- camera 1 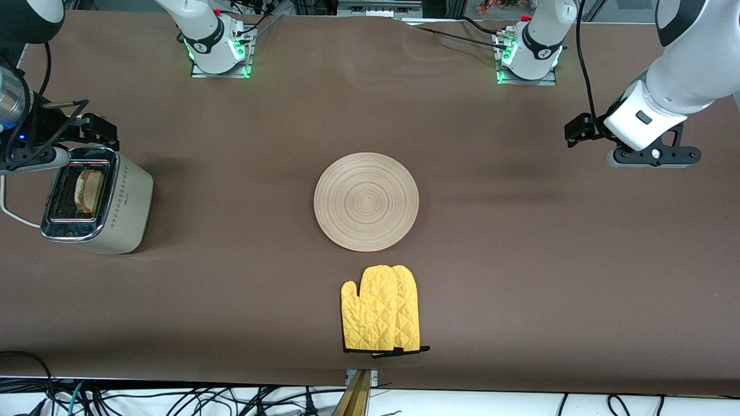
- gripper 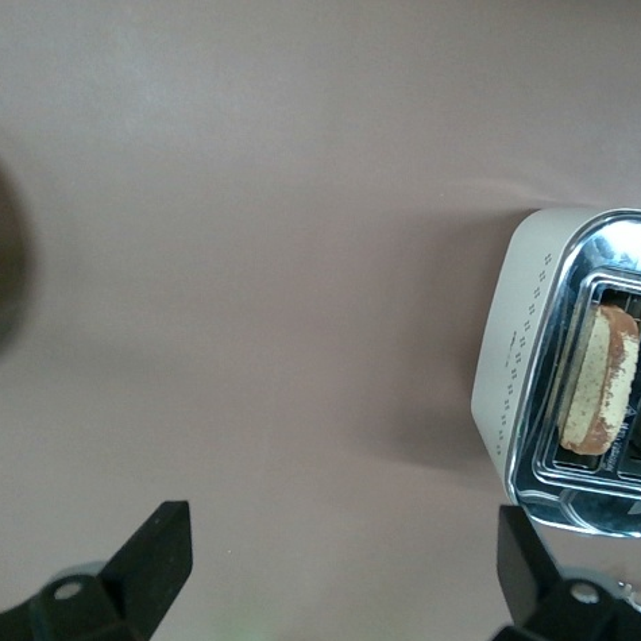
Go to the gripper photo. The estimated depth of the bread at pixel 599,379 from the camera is 33.9 centimeters.
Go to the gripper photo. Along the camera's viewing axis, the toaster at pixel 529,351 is 39.0 centimeters out.
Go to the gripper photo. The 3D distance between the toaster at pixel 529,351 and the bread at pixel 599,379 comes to 6.2 centimeters.
